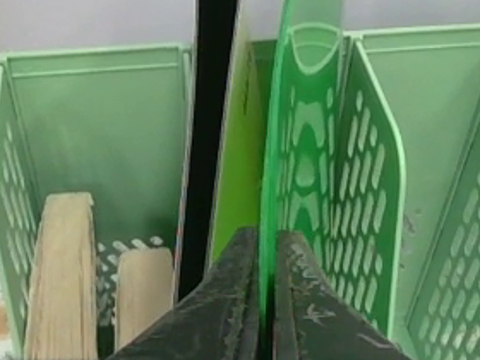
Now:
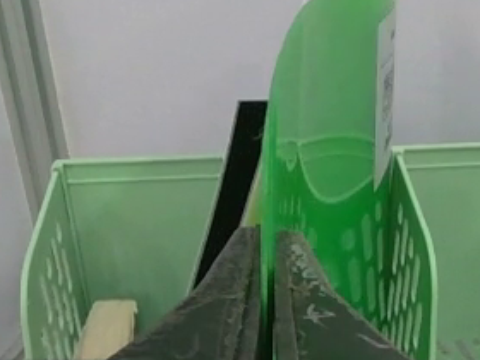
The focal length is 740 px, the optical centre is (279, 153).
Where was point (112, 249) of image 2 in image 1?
[61, 142]
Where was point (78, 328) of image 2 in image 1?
[33, 224]
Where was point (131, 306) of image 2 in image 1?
[86, 198]
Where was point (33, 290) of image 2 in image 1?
out of view
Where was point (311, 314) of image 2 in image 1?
on the gripper
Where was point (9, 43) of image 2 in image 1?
out of view
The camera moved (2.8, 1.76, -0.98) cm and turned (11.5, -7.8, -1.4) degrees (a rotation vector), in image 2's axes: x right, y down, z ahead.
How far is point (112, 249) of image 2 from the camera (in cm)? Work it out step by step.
Same point in image 1: (61, 142)
Lens distortion: small
Without the rotation = (61, 142) rotated by (-11.5, 7.8, 1.4) degrees = (163, 286)
Disparity in x = 163 - 112 = 51 px
Pixels from centre = 163 - 279 = -116 px
Depth = (focal length * move right - pixels from centre * move ahead) / disparity = (740 * 2.8 - (-116) * (-0.98)) / 51 = (2072 - 113.68) / 51 = 1958.32 / 51 = 38.4 cm
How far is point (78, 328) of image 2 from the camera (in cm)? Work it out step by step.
Same point in image 1: (33, 224)
Lens distortion: small
Without the rotation = (33, 224) rotated by (-11.5, 7.8, 1.4) degrees = (130, 369)
Disparity in x = 130 - 78 = 52 px
Pixels from centre = 130 - 279 = -149 px
Depth = (focal length * move right - pixels from centre * move ahead) / disparity = (740 * 2.8 - (-149) * (-0.98)) / 52 = (2072 - 146.02) / 52 = 1925.98 / 52 = 37.0 cm
